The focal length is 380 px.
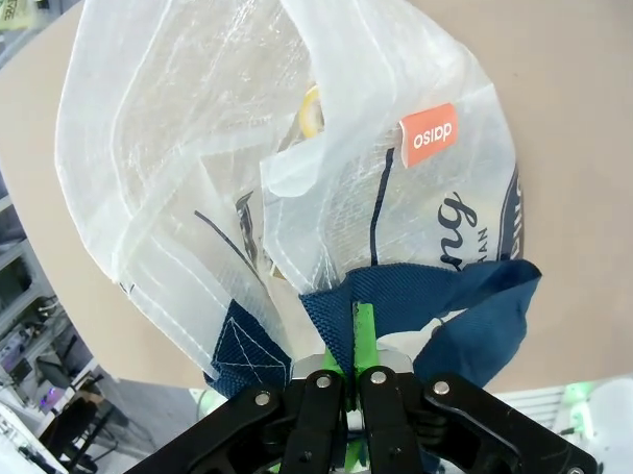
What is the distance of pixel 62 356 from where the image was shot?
2.093 metres

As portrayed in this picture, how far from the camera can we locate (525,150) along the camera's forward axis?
0.308m

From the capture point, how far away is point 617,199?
30.1 cm

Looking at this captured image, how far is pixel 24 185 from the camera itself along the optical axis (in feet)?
1.548

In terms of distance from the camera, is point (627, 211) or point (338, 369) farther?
point (627, 211)

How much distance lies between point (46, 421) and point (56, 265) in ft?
7.108

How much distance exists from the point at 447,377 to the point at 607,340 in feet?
1.441

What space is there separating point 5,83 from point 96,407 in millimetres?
2904

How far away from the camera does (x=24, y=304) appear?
1654 millimetres

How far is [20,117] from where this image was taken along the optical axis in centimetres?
41.6

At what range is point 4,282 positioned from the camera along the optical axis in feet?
5.469

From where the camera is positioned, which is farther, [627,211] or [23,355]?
[23,355]

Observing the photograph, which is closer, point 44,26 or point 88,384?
point 44,26

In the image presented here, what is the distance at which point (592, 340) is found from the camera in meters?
0.378

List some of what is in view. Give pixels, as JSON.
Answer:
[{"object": "navy strap handle", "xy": [438, 300]}]

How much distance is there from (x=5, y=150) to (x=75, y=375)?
2261mm

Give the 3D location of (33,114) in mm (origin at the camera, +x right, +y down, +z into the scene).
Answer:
(-398, -176, 409)

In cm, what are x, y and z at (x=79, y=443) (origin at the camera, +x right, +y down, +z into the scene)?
(-187.6, 162.8, 226.7)
